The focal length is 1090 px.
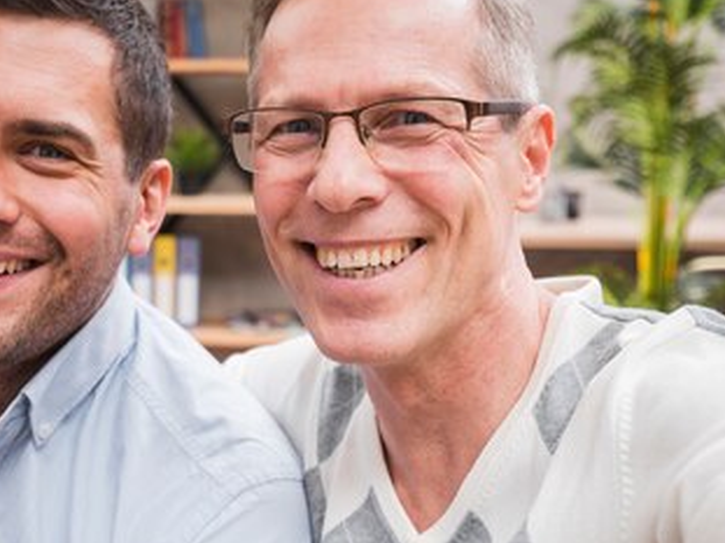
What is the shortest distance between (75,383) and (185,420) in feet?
0.35

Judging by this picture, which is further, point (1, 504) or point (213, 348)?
point (213, 348)

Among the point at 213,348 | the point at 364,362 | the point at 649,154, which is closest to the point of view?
the point at 364,362

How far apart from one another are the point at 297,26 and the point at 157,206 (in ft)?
0.86

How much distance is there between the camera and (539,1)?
3.83m

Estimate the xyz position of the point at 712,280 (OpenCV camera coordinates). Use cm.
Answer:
(88, 3, 292)

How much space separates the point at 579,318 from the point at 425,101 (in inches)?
8.4

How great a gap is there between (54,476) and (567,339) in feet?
1.53

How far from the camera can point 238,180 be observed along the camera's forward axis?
3822 mm

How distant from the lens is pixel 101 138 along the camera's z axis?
97 cm

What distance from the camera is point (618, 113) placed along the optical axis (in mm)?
2624

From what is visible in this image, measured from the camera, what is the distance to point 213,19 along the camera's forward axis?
379 cm

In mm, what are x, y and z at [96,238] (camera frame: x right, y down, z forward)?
(-242, -30, 977)

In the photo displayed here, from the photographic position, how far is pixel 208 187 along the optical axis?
3.77 m

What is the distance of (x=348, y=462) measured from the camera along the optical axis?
98 cm

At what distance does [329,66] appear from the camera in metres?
0.90

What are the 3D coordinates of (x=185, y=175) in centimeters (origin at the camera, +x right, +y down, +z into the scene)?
(-56, -30, 340)

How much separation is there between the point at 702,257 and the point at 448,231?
7.91ft

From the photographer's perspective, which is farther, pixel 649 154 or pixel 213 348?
pixel 213 348

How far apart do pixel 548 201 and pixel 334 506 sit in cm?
259

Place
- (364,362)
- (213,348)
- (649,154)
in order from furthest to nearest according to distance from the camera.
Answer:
(213,348) > (649,154) > (364,362)

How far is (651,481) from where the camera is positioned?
2.35 ft

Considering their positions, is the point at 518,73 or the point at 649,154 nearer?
the point at 518,73
